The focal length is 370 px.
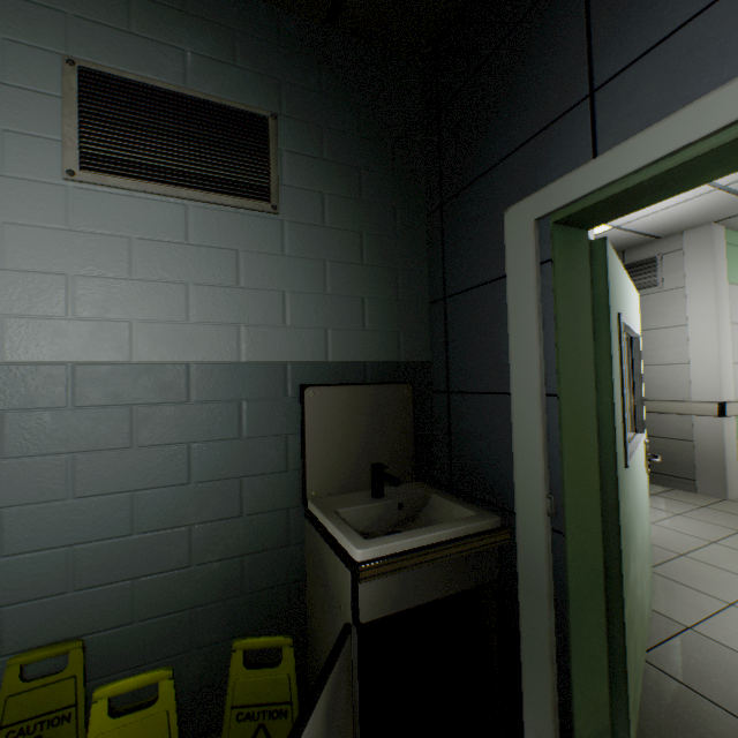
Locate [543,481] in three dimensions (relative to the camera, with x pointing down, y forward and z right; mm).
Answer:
(412, 1352, 640)

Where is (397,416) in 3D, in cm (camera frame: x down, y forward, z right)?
(25, 190, 15)

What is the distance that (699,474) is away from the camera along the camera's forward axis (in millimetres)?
4547

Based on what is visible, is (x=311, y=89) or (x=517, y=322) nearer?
(x=517, y=322)

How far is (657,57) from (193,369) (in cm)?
183

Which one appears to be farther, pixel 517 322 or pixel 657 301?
pixel 657 301

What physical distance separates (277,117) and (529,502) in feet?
6.56

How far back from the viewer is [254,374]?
5.37 ft

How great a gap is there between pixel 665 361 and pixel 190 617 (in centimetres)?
585

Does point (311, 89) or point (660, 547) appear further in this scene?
point (660, 547)

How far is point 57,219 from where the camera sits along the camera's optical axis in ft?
4.48

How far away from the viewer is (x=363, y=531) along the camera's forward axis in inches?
61.2

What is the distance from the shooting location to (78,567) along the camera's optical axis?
4.43ft

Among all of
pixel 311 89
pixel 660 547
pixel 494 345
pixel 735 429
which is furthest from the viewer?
pixel 735 429

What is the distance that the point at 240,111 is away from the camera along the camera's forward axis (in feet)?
5.40

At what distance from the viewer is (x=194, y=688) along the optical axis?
1491 millimetres

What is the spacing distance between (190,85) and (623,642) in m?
2.85

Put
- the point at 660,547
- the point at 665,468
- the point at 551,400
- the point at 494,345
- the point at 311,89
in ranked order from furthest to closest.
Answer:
the point at 665,468, the point at 660,547, the point at 311,89, the point at 494,345, the point at 551,400

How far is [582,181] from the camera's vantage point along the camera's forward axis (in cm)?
120

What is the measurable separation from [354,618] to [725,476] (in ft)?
17.4

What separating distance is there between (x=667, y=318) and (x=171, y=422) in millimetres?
5873

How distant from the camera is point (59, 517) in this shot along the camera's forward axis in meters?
1.33

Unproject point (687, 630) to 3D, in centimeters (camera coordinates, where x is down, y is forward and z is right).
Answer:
(153, 216, 187)
